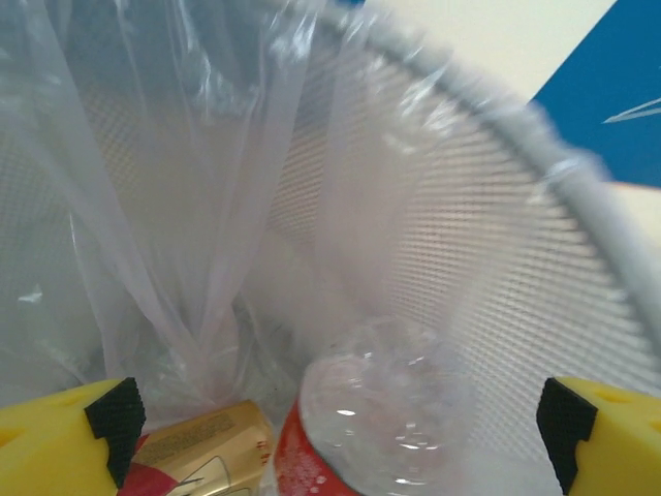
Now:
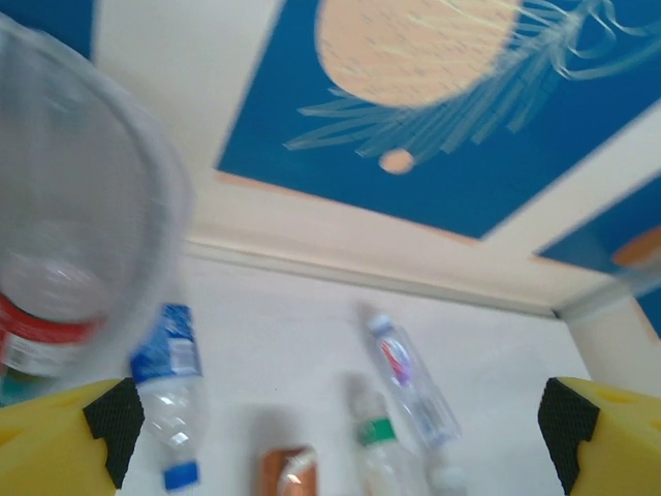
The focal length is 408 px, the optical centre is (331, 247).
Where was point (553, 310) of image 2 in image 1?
out of view
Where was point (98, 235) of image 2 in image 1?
[436, 341]
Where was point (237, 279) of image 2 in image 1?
hidden
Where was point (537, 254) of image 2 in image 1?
out of view
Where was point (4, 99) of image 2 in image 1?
[299, 136]
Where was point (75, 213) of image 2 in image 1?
[386, 294]
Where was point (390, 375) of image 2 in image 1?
out of view
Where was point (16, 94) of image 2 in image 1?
[318, 127]
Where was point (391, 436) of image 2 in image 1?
out of view
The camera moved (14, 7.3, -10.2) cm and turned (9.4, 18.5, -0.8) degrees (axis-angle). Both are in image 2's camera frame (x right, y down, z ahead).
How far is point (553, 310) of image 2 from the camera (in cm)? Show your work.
Match in image 1: out of view, so can't triangulate
Depth: about 89.3 cm
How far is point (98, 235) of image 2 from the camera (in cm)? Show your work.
Match in image 1: (436, 341)
Lens distortion: small
Without the rotation = (436, 341) rotated by (-9.4, -18.5, 0.8) degrees = (302, 412)
Disparity in x = 302 - 98 = 204 px
Pixels from centre = 302 - 331 = -29 px
Depth = (focal length * move right - pixels from centre * move ahead) / disparity = (408 * 14 - (-29) * (-10.2)) / 204 = (5712 - 295.8) / 204 = 5416.2 / 204 = 26.6 cm
